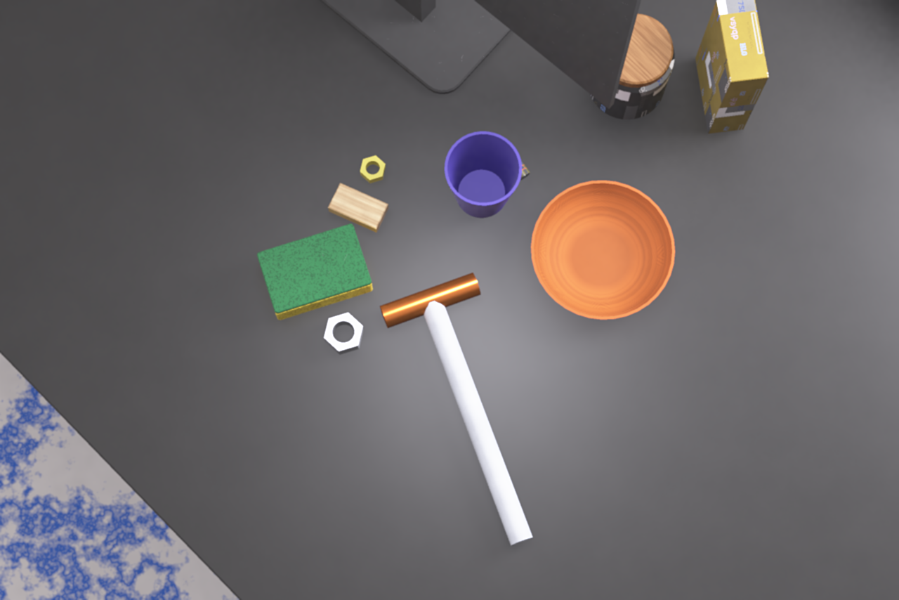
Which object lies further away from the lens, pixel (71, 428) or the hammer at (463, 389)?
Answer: pixel (71, 428)
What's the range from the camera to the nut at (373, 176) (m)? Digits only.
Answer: 2.13
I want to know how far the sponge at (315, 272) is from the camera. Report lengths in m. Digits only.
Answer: 2.08
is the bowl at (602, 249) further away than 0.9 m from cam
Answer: yes
